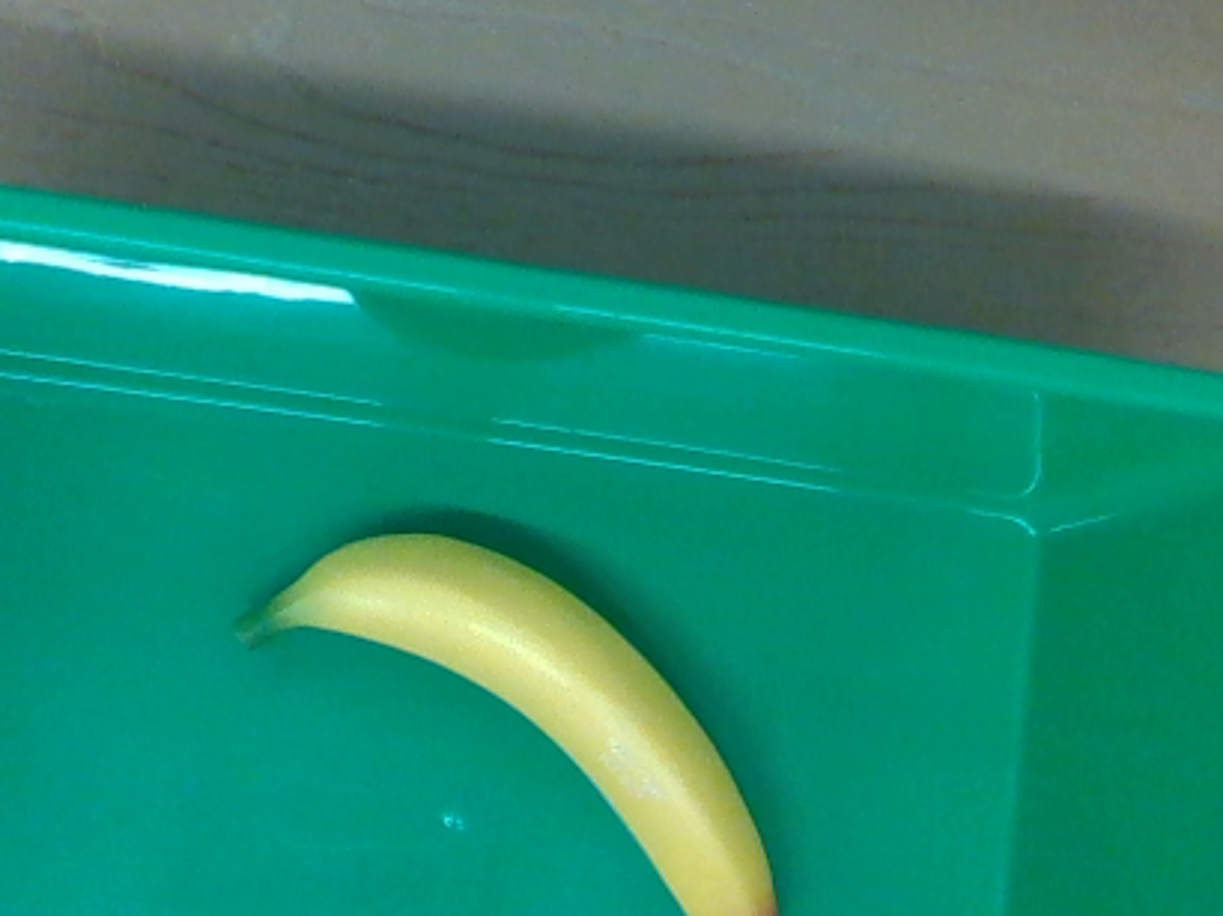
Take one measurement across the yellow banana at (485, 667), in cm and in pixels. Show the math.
Actual size ≈ 15.2 cm
Opposite edges: (324, 562), (763, 850)
Size in pixels = √((763 − 324)² + (850 − 562)²) = 525 px
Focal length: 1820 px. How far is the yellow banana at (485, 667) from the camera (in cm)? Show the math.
Distance = focal length × actual size ÷ size in pixels = 1820 × 15.2 ÷ 525 = 52.7 cm
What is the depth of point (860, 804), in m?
0.56
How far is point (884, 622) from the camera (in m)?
0.56
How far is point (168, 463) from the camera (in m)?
0.55
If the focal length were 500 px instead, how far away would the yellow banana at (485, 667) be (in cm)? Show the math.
Distance = focal length × actual size ÷ size in pixels = 500 × 15.2 ÷ 525 = 14.5 cm
